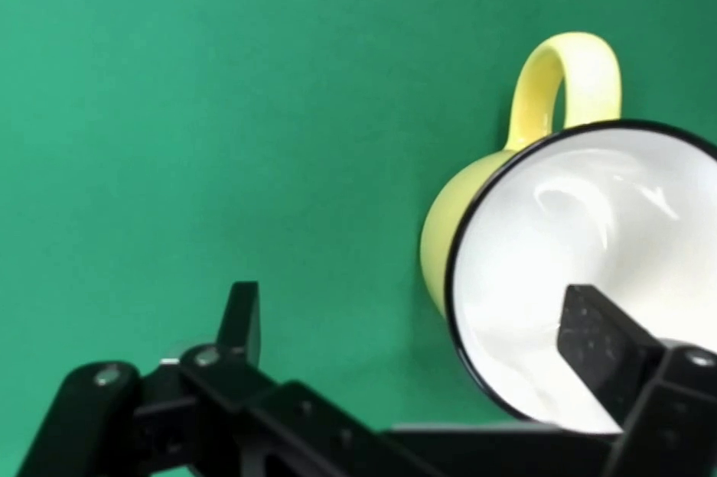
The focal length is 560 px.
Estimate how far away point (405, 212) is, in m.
0.246
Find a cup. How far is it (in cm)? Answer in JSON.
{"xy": [643, 192], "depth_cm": 17.8}
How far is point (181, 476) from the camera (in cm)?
26.6
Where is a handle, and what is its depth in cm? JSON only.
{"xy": [571, 58], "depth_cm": 17.6}
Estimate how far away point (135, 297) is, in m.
0.256
